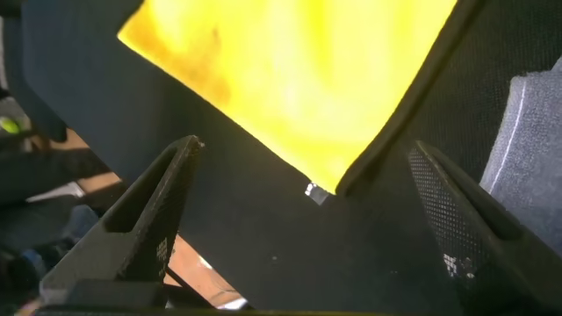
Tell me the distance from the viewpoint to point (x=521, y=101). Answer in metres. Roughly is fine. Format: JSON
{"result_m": 0.16}

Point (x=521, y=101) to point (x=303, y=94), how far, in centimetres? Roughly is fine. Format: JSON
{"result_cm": 14}

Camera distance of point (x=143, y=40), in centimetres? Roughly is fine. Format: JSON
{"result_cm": 30}

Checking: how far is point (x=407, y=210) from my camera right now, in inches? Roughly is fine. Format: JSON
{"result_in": 8}

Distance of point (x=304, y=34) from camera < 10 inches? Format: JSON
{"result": true}

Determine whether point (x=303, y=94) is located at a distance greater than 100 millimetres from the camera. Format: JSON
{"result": true}

